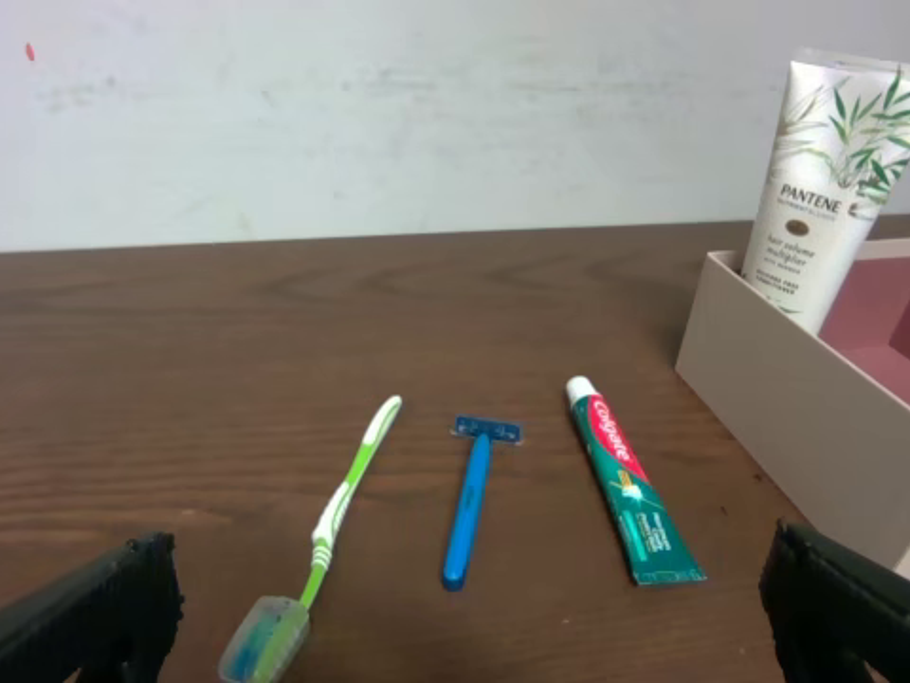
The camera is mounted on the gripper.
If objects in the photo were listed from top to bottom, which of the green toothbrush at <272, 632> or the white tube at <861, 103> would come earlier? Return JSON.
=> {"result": "the white tube"}
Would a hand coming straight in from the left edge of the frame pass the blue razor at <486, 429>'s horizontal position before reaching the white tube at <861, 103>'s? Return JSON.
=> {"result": "yes"}
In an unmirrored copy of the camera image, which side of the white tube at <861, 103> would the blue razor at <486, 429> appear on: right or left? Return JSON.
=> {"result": "left"}
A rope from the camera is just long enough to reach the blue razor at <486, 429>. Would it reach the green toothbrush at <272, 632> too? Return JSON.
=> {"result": "yes"}
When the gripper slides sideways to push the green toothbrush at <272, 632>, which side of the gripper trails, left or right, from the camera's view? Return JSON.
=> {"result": "right"}
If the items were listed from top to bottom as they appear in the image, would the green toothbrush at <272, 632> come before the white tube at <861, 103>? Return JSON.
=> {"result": "no"}
